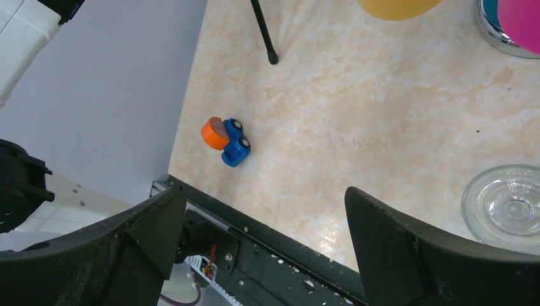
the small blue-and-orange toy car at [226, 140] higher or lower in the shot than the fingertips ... higher
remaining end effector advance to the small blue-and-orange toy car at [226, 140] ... 11 inches
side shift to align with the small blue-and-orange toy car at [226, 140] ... 3 inches left
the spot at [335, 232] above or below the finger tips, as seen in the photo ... below
